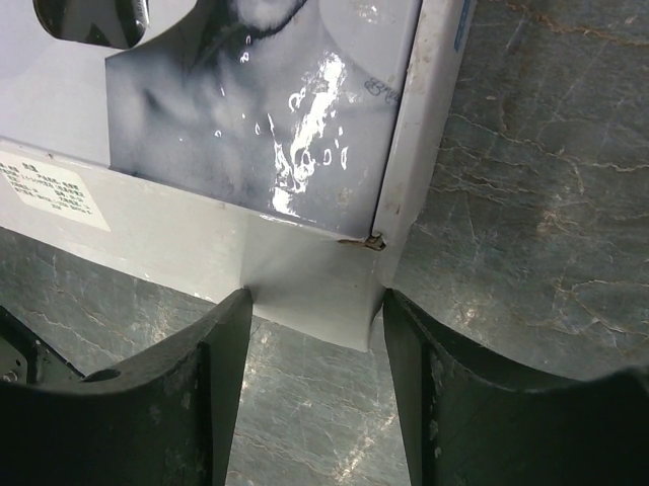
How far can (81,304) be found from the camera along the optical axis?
0.278 m

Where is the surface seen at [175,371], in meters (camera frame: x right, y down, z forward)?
(-0.028, 0.025, 0.076)

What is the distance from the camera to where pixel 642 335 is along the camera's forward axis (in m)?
0.141

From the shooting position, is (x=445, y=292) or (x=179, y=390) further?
(x=445, y=292)

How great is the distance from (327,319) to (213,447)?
0.056m

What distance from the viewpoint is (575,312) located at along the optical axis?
0.147 meters

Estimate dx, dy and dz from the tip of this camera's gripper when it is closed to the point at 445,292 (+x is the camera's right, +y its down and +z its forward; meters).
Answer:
(0.053, -0.001, 0.017)

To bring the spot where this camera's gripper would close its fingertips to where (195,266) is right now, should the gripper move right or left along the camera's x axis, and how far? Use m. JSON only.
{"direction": "left", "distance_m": 0.045}

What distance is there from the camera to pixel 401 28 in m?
0.090

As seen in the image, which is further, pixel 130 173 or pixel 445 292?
pixel 445 292

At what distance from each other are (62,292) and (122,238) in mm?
176

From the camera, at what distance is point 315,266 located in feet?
0.401

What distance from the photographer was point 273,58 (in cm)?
9.9

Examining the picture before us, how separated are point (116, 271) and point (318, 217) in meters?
0.193

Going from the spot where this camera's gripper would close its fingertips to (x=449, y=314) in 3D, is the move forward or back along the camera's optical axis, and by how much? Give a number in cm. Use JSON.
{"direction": "forward", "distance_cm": 1.9}

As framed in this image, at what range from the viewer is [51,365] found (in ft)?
1.055

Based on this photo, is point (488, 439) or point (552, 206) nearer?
point (488, 439)

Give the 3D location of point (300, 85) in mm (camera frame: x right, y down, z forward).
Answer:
(-5, -40, 99)

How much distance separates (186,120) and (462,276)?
0.386 feet

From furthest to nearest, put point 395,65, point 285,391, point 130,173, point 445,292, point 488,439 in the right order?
point 285,391 → point 445,292 → point 130,173 → point 395,65 → point 488,439

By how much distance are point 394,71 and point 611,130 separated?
83mm

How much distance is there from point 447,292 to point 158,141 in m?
0.123

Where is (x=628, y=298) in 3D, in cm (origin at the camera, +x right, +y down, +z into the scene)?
(10.8, 1.9, 13.9)

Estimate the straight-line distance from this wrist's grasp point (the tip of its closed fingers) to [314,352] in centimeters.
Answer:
6.6

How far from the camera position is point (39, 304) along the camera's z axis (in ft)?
0.990

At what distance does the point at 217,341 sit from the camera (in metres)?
0.098

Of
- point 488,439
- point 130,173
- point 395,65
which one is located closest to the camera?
point 488,439
